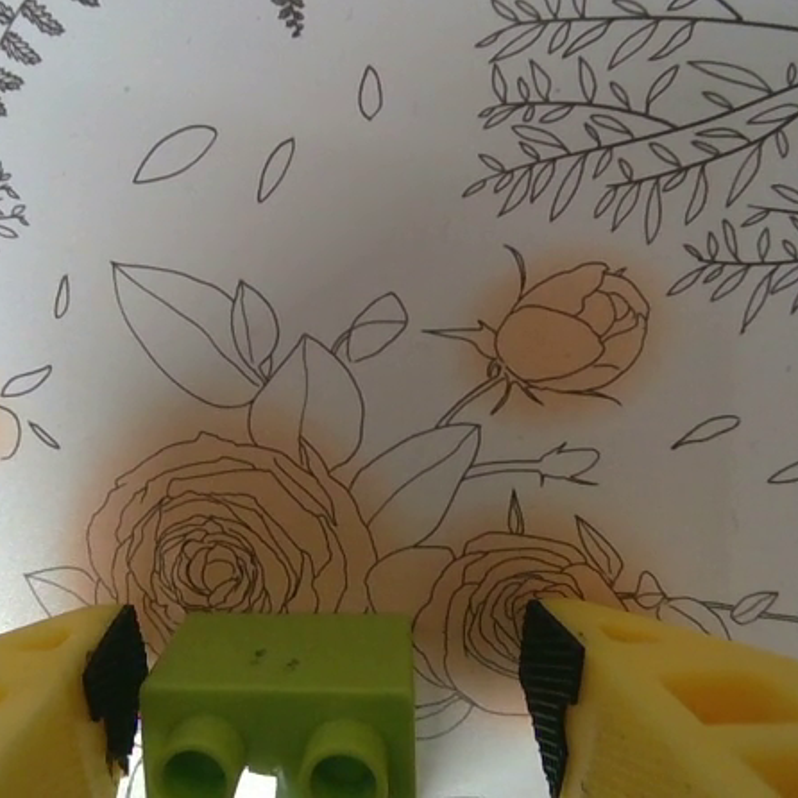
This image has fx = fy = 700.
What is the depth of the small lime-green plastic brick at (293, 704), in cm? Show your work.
Actual size ≈ 3.1 cm
Endpoints: (142, 704), (414, 704)
Size in the image = 414 - 142 = 272 px
Depth = focal length × actual size / size in the image = 700 × 3.1 / 272 = 8.0 cm
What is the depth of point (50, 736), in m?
0.066
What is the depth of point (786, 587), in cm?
9.0
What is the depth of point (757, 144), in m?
0.085
